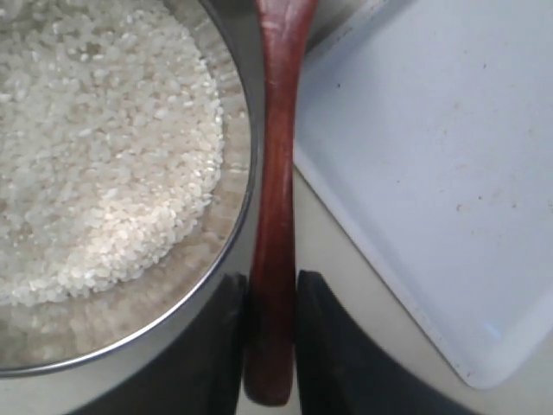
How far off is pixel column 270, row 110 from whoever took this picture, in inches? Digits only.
4.3
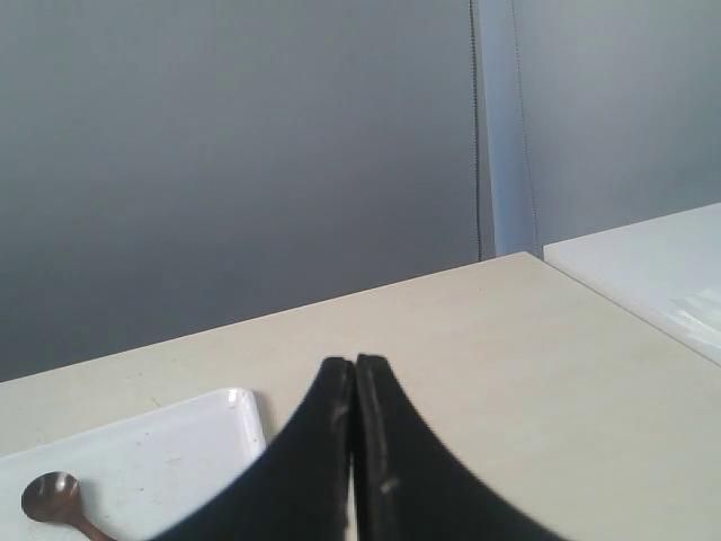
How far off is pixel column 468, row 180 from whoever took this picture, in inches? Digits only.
40.5
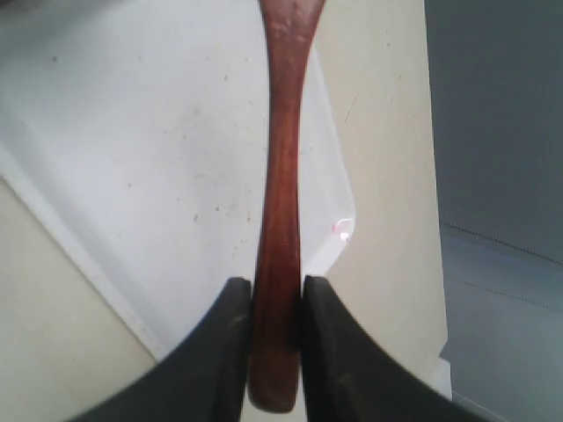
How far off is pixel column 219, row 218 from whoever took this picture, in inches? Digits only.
10.4
